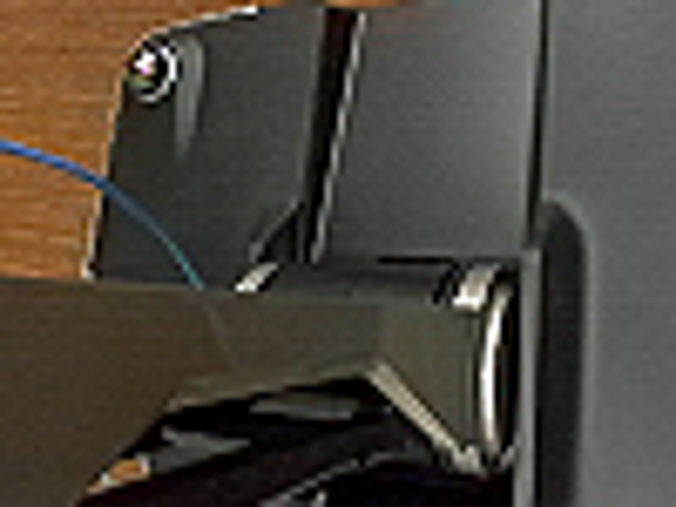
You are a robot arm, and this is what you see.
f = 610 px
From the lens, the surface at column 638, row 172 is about 37.3 cm away.
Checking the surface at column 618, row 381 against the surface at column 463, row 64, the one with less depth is the surface at column 618, row 381.
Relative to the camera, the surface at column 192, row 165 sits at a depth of 55.9 cm.
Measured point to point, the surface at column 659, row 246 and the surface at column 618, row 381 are 8.9 cm apart.
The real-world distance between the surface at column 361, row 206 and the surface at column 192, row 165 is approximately 16.0 cm.
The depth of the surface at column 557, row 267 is 38.0 cm.
